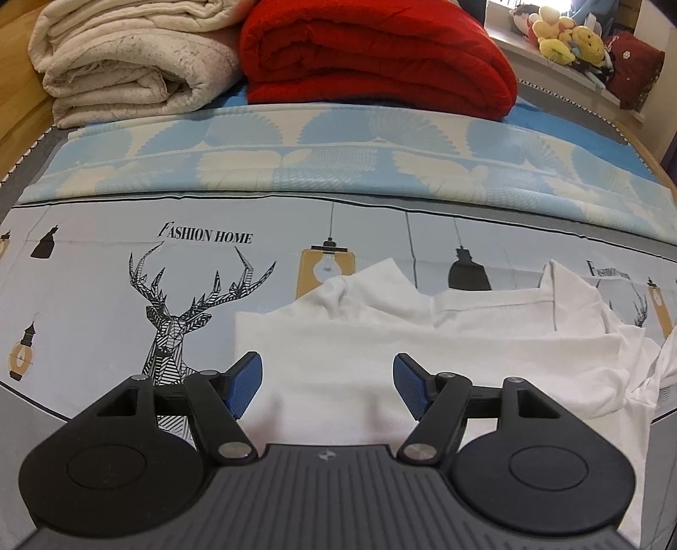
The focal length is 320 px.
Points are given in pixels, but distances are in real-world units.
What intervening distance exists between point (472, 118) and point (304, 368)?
585 millimetres

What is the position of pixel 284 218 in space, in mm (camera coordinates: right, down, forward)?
(-56, -81, 381)

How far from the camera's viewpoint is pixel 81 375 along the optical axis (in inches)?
10.00

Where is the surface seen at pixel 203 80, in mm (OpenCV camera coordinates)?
(-229, -370, 453)

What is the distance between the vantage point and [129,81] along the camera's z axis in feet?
1.545

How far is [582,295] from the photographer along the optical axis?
331 millimetres

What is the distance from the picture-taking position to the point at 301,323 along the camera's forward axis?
297mm

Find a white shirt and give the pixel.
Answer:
(381, 339)

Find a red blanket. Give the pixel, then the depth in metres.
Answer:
(372,55), 0.456 metres

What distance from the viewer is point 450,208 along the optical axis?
41.3cm

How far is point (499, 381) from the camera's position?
0.885ft

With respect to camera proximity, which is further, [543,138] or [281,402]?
[543,138]

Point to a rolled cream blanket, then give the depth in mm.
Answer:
[127, 64], 431 mm

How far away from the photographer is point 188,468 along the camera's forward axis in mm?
51

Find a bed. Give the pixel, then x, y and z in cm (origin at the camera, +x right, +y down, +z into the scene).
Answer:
(106, 271), at (-28.4, -1.6, 32.8)

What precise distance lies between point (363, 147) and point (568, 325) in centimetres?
39.8

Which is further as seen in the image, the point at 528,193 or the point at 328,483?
the point at 528,193

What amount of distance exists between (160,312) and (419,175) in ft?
1.267

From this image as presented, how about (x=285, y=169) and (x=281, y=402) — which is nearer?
(x=281, y=402)

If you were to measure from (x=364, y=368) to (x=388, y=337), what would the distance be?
0.039m

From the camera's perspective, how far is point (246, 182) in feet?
1.321
